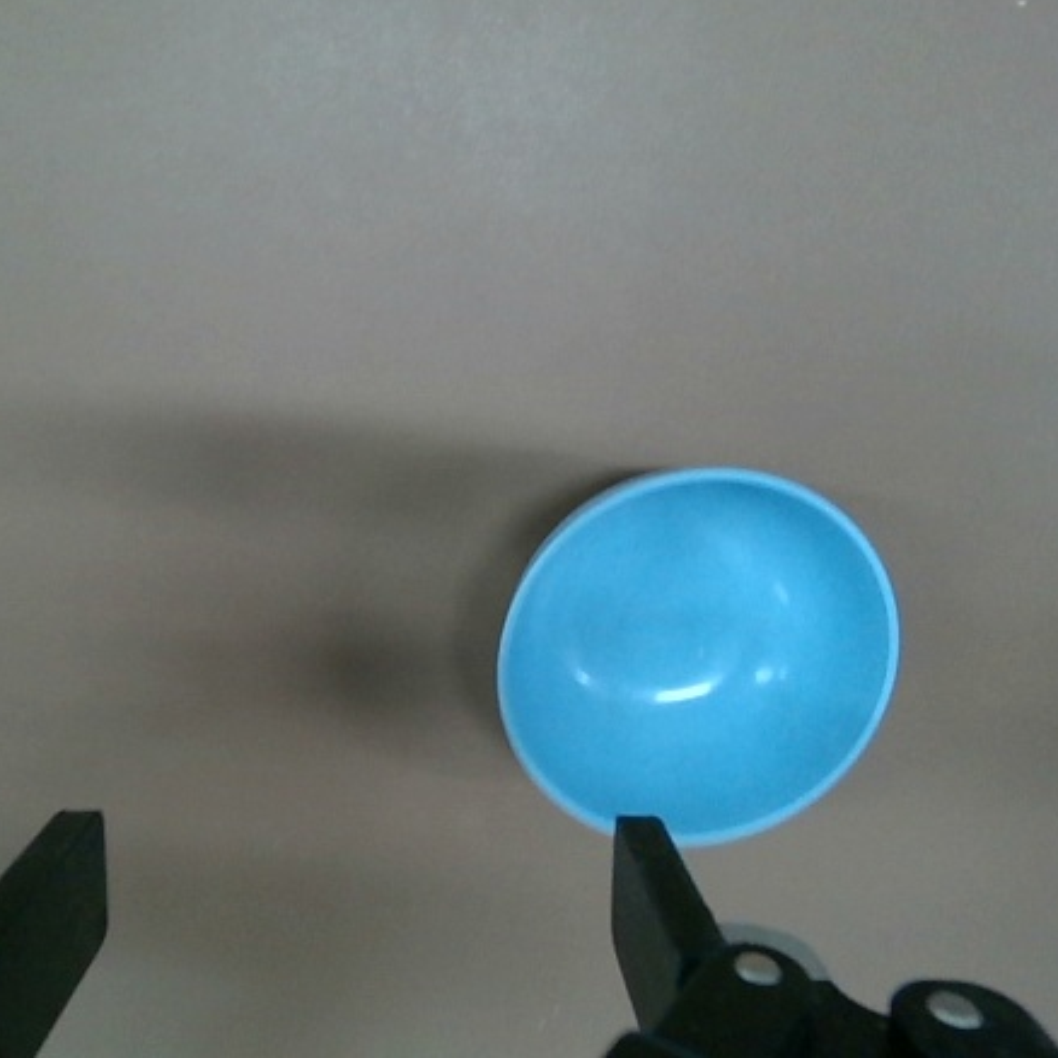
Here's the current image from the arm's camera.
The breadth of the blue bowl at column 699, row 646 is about 0.133 meters.
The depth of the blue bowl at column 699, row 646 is 0.359 meters.
